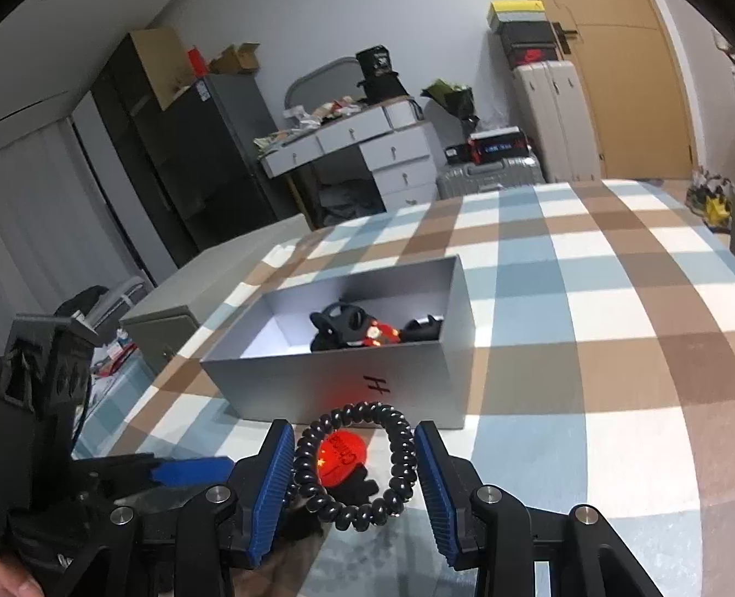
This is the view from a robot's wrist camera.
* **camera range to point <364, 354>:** 16.7 cm.
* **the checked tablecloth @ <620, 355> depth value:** 17.1 cm.
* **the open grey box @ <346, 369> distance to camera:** 17.8 cm.
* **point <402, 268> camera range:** 24.3 cm.
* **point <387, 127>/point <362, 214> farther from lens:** Point <362, 214>.
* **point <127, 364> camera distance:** 77.8 cm.
